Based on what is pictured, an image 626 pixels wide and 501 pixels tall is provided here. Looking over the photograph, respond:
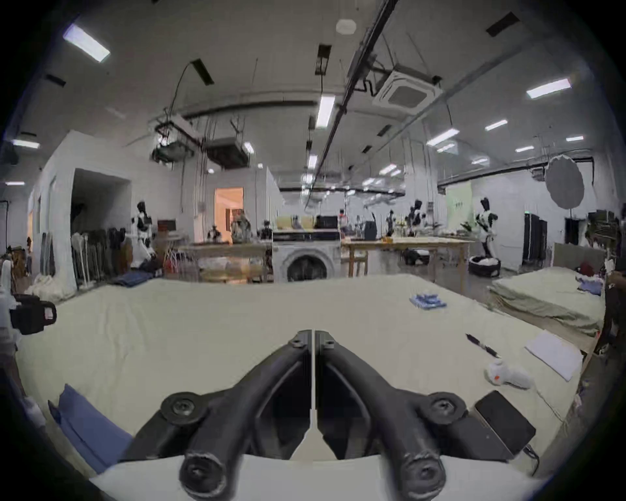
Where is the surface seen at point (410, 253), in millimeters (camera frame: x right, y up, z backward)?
(2353, -64, -4058)

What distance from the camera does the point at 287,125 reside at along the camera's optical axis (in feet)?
21.721

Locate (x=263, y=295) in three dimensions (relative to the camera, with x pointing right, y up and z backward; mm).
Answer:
(-240, -215, -861)

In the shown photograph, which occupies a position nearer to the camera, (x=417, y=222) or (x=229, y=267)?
(x=229, y=267)

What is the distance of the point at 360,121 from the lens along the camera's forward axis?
6.208 m

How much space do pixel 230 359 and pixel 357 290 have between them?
680 mm

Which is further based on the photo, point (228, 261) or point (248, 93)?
point (248, 93)

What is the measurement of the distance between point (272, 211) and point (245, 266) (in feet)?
19.056

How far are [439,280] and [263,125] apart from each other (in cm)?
808.5

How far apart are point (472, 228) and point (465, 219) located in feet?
3.095

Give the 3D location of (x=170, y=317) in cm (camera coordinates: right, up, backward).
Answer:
(-53.7, -25.3, -53.4)

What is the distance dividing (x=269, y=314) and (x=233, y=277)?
3.926 ft

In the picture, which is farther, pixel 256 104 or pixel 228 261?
pixel 256 104

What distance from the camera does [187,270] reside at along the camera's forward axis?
375.9cm

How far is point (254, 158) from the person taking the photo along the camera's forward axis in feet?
27.165

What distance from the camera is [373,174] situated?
8.467m

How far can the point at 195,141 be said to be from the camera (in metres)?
4.435

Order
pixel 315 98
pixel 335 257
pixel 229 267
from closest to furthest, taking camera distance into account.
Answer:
pixel 335 257, pixel 229 267, pixel 315 98

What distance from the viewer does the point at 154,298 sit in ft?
2.167

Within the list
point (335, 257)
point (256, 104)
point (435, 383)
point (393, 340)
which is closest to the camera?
point (435, 383)

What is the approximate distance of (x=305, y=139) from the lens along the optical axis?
8.025m

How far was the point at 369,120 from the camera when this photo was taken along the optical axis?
19.948 ft

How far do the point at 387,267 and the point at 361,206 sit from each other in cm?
497.7
